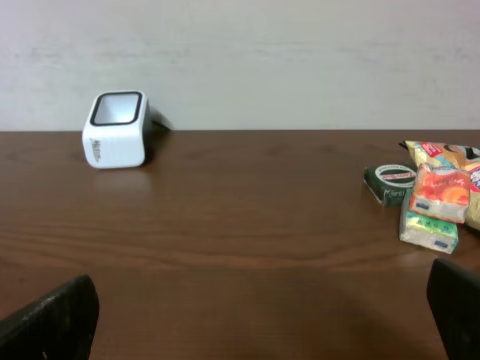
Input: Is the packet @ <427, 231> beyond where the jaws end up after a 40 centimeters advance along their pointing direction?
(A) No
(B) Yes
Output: (A) No
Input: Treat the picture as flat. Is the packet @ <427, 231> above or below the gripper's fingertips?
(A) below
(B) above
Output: (B) above
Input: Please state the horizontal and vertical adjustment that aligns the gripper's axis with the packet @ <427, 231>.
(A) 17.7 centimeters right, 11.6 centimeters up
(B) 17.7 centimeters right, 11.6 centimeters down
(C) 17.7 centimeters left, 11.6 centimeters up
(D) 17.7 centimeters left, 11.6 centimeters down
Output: (B) 17.7 centimeters right, 11.6 centimeters down
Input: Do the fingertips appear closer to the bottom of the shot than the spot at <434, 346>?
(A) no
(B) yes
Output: (A) no
